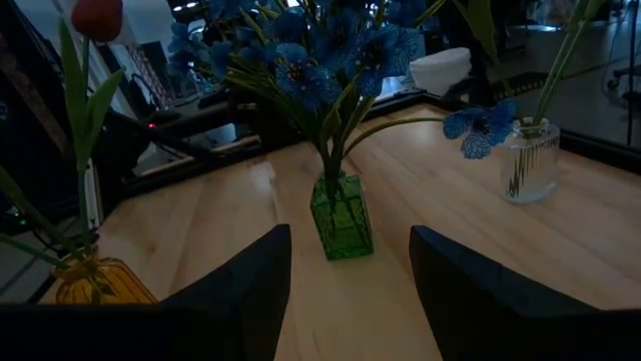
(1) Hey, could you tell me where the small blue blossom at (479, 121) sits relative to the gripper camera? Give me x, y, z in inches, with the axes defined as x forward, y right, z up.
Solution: (6.9, 3.3, 1.3)
